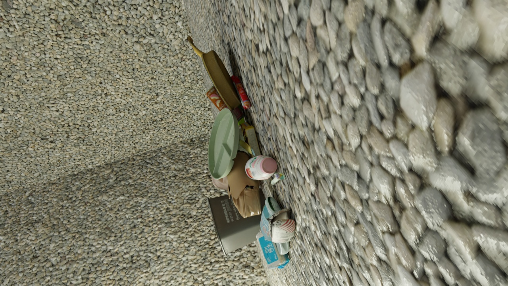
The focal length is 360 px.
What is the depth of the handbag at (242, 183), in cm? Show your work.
Edge pixels: (240, 151), (246, 217)
Physical size ≈ 20.9 cm
Size in the image = √((246 − 240)² + (217 − 151)²) = 66 px
Distance = focal length × physical size ÷ size in the image = 360 × 20.9 ÷ 66 = 114.0 cm
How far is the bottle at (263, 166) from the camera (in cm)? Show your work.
Edge pixels: (244, 167), (277, 167)
Physical size ≈ 8.8 cm
Size in the image = 277 − 244 = 33 px
Distance = focal length × physical size ÷ size in the image = 360 × 8.8 ÷ 33 = 96.0 cm
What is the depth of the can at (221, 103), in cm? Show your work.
Edge pixels: (206, 94), (243, 122)
Physical size ≈ 16.2 cm
Size in the image = √((243 − 206)² + (122 − 94)²) = 46 px
Distance = focal length × physical size ÷ size in the image = 360 × 16.2 ÷ 46 = 126.8 cm
